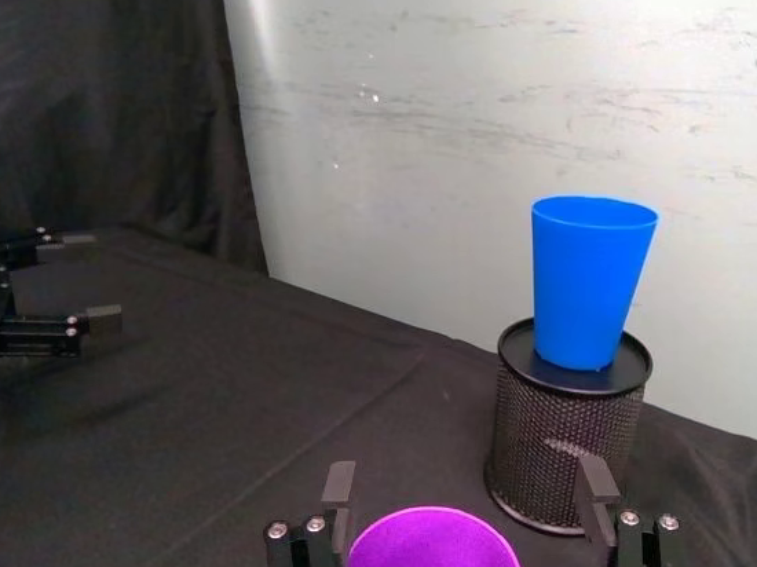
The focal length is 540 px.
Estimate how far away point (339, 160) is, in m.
0.902
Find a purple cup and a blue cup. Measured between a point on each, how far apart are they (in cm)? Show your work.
Purple cup: pixel (431, 558), depth: about 21.4 cm
Blue cup: pixel (587, 280), depth: about 26.2 cm
Gap in the image plane: about 13.5 cm
Depth gap = 26.2 - 21.4 = 4.8 cm
Straight-line distance = sqrt(gap in the image plane^2 + depth gap^2) = sqrt(13.5^2 + 4.8^2) = 14.3 cm
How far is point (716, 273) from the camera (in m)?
0.643
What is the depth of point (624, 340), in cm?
32.2
